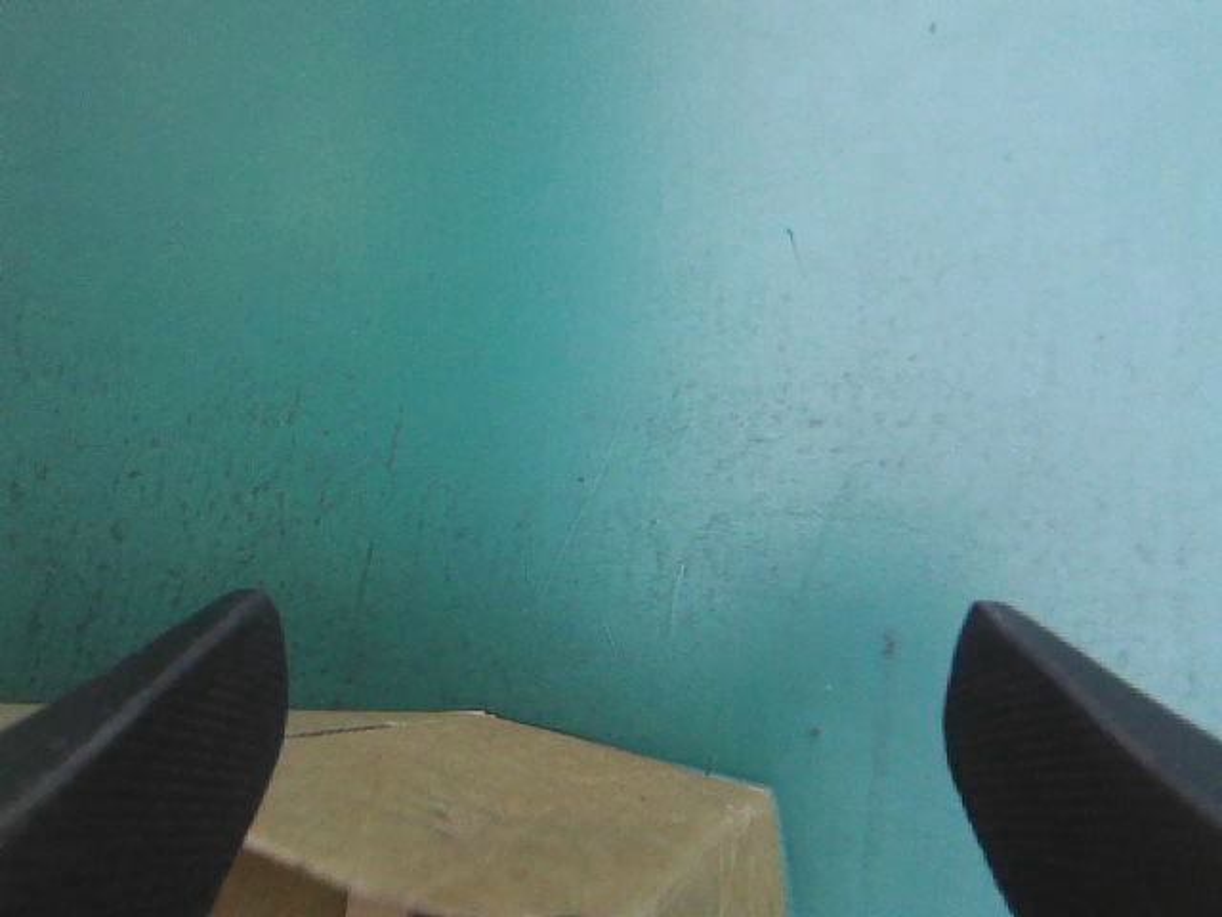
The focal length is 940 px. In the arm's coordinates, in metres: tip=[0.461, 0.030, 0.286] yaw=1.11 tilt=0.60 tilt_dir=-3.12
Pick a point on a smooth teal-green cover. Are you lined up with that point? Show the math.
Smooth teal-green cover: at (621, 363)
Going straight down, the gripper lands at: (796, 606)
Error right in the picture ≈ -0.062 m
Error up in the picture ≈ 0.086 m
Picture right, in the arm's axes = (cos(yaw), sin(yaw)) = (cos(1.11), sin(1.11)) = (0.445, 0.896)
Picture up, in the arm's axes = (-sin(yaw), cos(yaw)) = (-0.896, 0.445)
Move = error right × picture right + error up × picture up = -0.062 × (0.445, 0.896) + 0.086 × (-0.896, 0.445) = (-0.105, -0.017) m
Target = tip + move = (0.461, 0.030) + (-0.105, -0.017) = (0.356, 0.013) m
Length of the move = √((-0.105)² + (-0.017)²) = 0.106 m
Lined up (within 0.02 m)? 0.106 ≥ 0.02, so no
